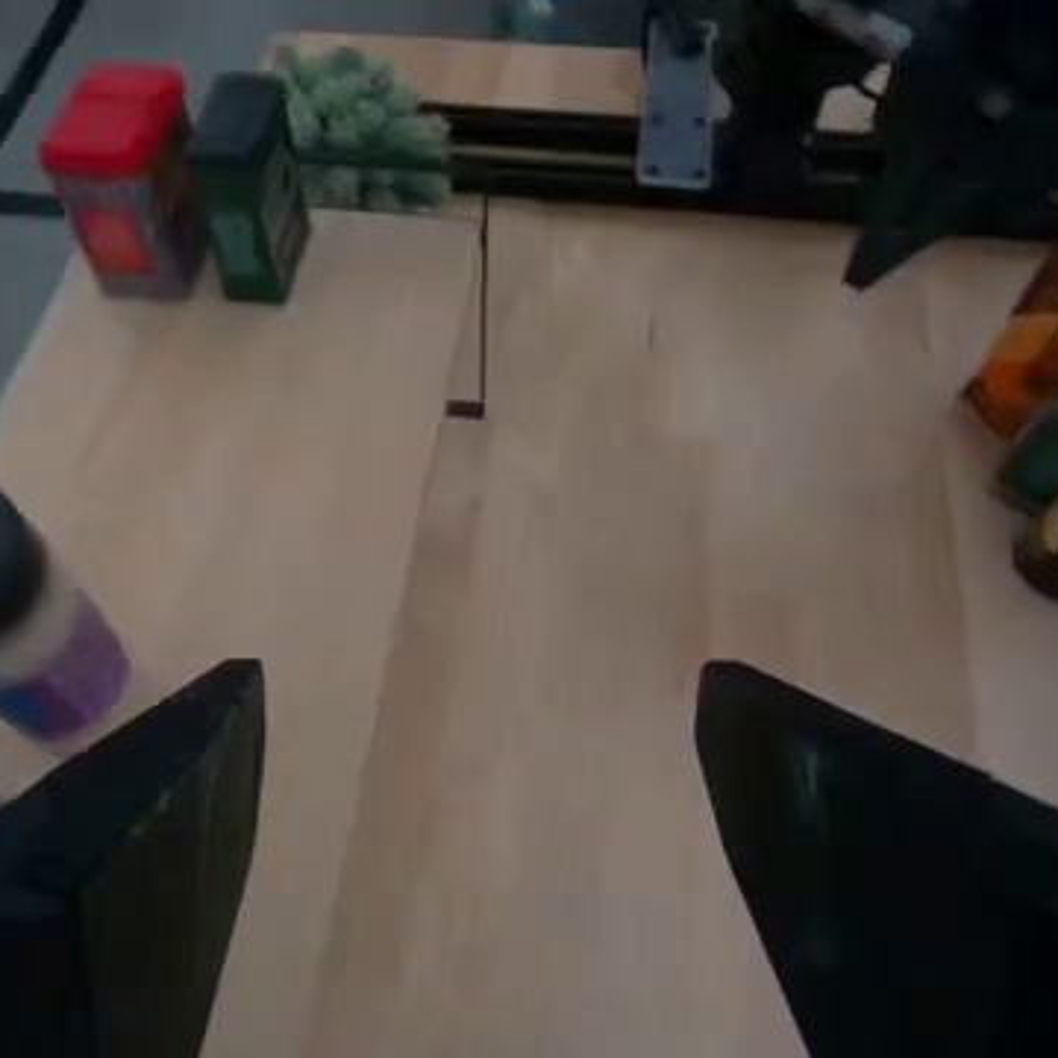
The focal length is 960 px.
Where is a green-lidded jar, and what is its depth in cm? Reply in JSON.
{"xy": [248, 180], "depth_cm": 38.5}
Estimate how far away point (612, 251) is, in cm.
65.8
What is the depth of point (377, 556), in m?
0.371
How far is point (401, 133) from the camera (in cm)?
52.3
